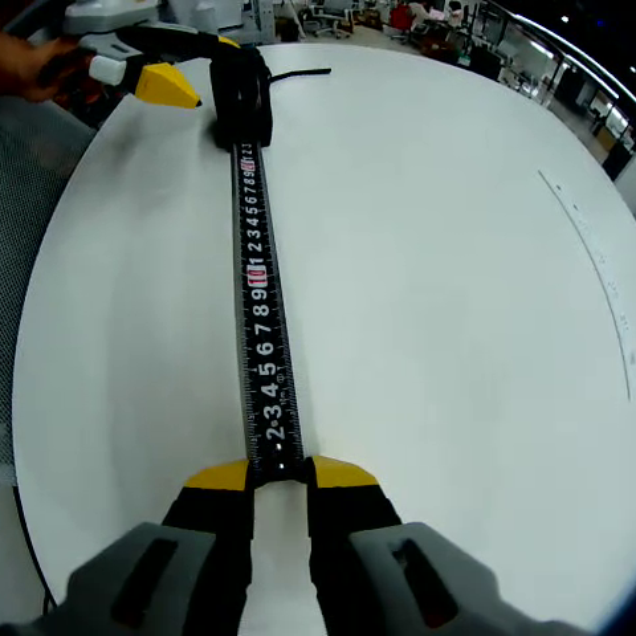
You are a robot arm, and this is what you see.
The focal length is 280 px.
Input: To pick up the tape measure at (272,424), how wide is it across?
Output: 2.2 cm
